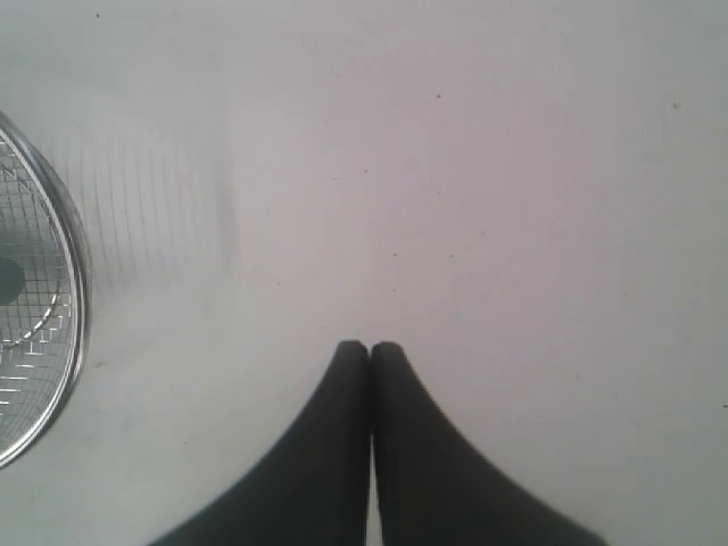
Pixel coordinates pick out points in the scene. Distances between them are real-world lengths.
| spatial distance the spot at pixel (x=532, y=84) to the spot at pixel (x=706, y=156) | 8.3 cm. |
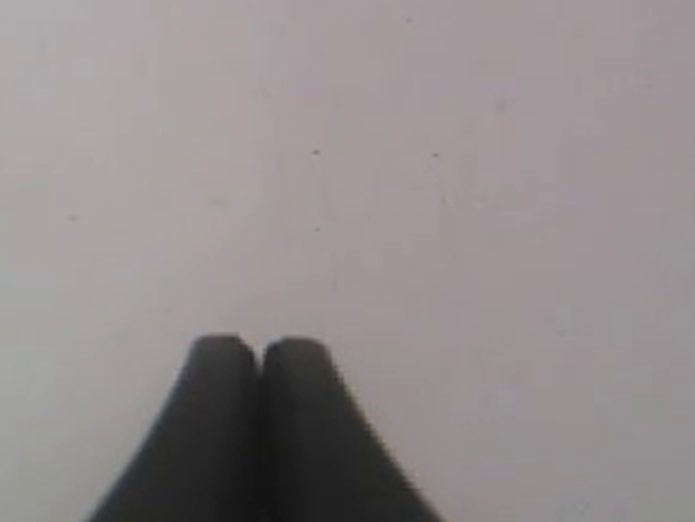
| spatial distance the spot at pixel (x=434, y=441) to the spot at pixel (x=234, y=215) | 7.3 cm. |
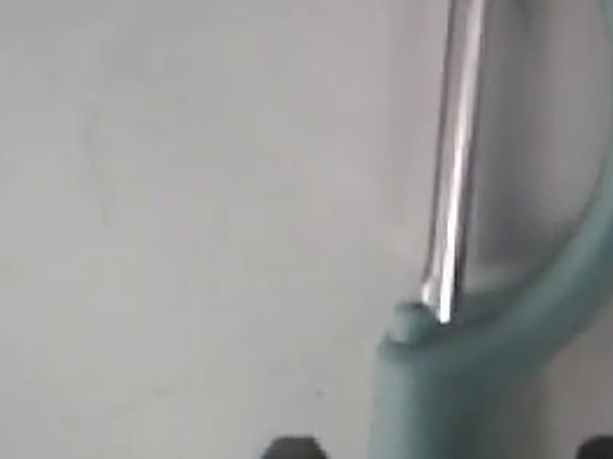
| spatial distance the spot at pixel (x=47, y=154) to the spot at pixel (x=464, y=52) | 5.8 cm. |
